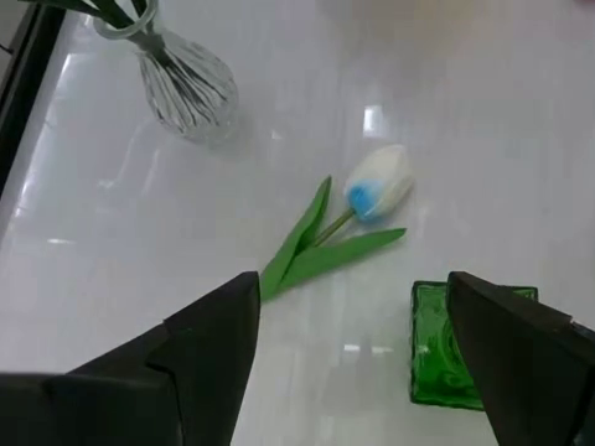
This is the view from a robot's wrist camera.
Zoomed in at the top of this image and scrolling down, which of the vase at 186,76 or the white tulip at 379,183 comes into view first? Format: JSON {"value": "the vase"}
Which direction, right or left as seen in the image, should the vase at 186,76 be nudged to get it farther from the white tulip at 379,183? Format: JSON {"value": "left"}
If this photo were printed on thin paper and viewed through the back against a light, would the vase at 186,76 appear to the left or right of the white tulip at 379,183? Format: JSON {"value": "right"}
